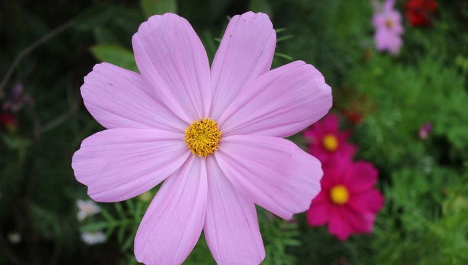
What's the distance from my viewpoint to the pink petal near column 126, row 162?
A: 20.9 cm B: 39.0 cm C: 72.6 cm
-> A
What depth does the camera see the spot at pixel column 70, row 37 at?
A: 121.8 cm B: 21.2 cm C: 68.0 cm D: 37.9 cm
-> D
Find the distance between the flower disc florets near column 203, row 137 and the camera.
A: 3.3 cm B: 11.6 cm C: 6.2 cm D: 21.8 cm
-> D
